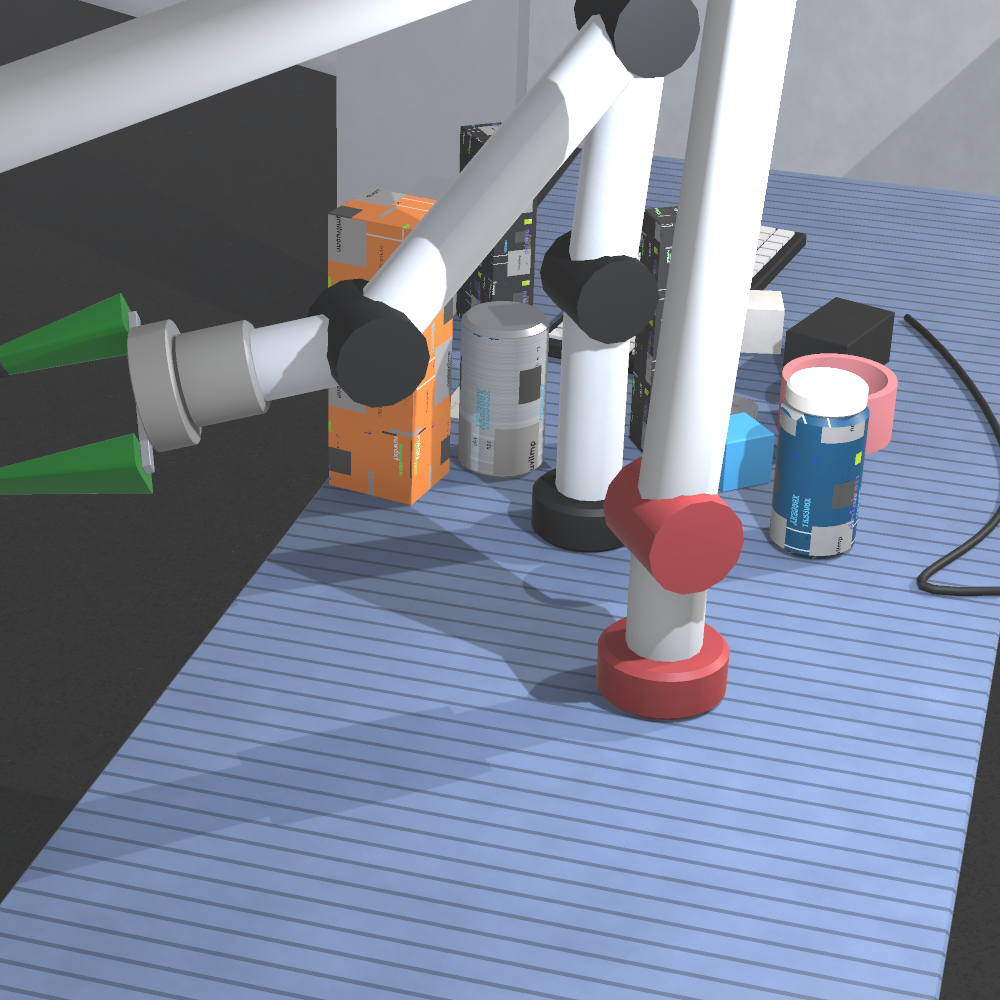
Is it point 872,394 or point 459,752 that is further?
point 872,394

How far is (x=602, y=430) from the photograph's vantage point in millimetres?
1638

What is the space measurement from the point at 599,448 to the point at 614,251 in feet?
0.488

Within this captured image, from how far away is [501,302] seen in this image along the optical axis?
176.0 cm

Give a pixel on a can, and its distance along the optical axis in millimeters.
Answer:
(503, 389), 1729 millimeters

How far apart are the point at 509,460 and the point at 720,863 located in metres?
0.496

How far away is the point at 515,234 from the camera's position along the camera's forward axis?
1.942 meters

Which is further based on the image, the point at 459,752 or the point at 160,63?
the point at 459,752

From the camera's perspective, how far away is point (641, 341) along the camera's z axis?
178.5 cm

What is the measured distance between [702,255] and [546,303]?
2.407ft

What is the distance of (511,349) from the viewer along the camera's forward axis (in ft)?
5.625

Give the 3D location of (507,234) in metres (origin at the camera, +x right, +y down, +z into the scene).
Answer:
(0.006, -0.222, 1.940)

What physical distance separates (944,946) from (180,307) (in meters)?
3.306

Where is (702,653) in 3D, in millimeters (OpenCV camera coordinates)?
(129, 98, 1479)

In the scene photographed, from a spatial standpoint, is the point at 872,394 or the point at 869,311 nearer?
the point at 872,394

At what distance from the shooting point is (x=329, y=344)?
145.0cm

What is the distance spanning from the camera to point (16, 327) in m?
4.305

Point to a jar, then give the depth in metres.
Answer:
[819,462], 1.627 metres

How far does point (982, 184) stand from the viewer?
15.303 feet
